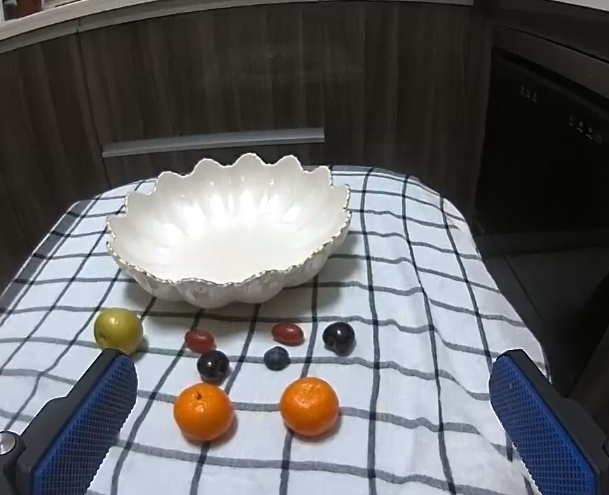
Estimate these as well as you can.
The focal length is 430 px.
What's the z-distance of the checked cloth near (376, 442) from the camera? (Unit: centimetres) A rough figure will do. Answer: approximately 30 cm
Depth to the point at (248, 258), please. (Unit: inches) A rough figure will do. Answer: approximately 20 in
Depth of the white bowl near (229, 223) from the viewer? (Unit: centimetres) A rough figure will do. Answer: approximately 57 cm
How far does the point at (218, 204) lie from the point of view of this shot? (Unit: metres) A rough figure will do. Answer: approximately 0.58 m
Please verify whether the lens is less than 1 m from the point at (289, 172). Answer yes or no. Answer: yes
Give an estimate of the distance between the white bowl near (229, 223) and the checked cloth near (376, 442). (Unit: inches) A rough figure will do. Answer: approximately 14 in
